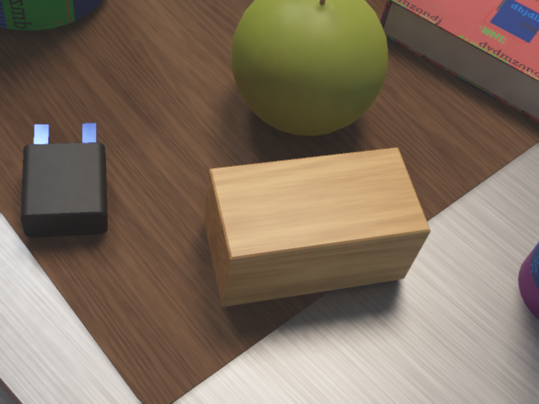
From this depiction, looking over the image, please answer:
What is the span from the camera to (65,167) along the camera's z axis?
1.165 ft

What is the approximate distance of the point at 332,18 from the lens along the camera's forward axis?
356 mm

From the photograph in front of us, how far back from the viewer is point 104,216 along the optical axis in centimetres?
34.8

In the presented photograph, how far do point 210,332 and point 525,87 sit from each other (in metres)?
0.216

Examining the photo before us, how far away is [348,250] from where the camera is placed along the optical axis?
329 mm

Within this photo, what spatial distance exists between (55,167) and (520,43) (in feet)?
0.827

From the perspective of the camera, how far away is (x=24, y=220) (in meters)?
0.342

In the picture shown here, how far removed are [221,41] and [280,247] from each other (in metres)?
0.163

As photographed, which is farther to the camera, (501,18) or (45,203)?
(501,18)

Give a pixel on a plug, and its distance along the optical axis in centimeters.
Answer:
[64, 186], 35.0 centimeters

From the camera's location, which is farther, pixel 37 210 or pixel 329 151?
pixel 329 151

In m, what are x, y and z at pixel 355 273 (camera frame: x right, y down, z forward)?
(0.038, 0.032, 0.350)

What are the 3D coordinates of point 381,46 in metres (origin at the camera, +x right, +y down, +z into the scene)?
(0.053, -0.073, 0.370)

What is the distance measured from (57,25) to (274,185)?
0.545ft

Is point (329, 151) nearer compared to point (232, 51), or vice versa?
point (232, 51)

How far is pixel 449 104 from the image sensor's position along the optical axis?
43.2cm

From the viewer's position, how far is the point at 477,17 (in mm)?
435

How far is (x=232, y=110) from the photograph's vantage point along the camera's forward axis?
1.346 feet
